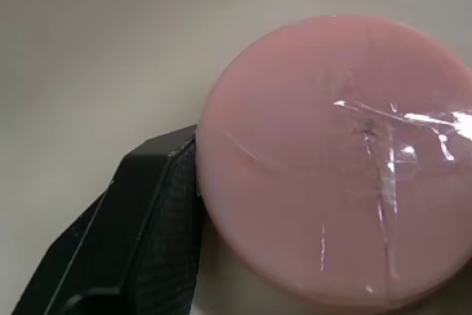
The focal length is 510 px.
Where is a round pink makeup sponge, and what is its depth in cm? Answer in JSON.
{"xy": [352, 142], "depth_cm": 8.3}
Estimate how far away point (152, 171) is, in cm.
7.7
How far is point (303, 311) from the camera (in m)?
0.08
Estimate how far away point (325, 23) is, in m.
0.10
